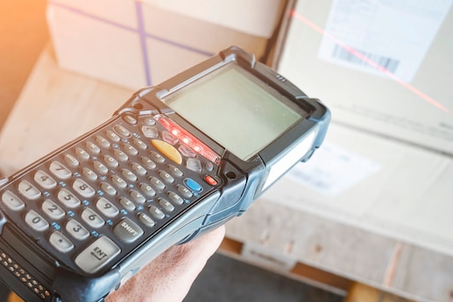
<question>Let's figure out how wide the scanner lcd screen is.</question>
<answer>4.7 centimeters.</answer>
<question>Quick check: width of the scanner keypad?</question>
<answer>6.4 centimeters.</answer>
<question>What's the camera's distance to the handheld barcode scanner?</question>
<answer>45.6 centimeters.</answer>
